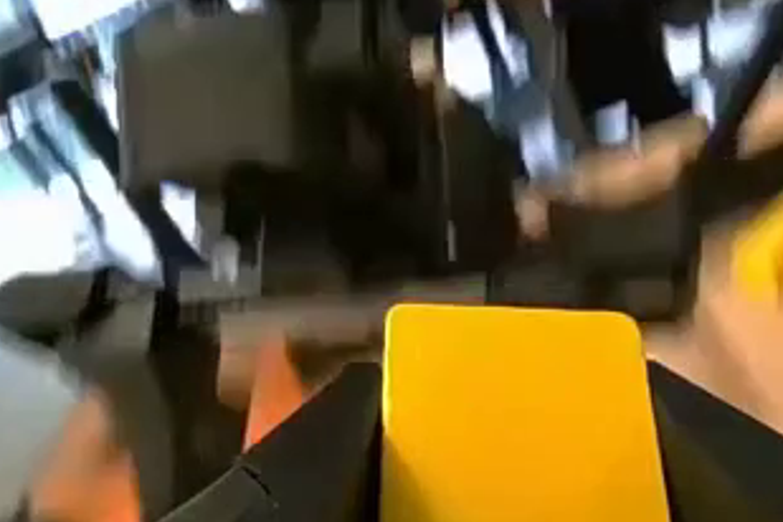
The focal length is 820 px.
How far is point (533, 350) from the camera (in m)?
0.092
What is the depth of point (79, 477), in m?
0.614
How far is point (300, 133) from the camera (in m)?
0.157
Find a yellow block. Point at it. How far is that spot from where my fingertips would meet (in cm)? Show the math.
Where the fingertips would meet: at (506, 403), depth ≈ 11.0 cm
Yellow block: at (520, 492), depth ≈ 8.2 cm
Ahead = object depth - fingertip depth = 8.2 - 11.0 = -2.8 cm
Right of the fingertips ≈ -0.1 cm
Down from the fingertips ≈ 0.4 cm
Total distance = √(ahead² + right² + down²) = √((-2.8)² + (-0.1)² + 0.4²) = 2.8 cm
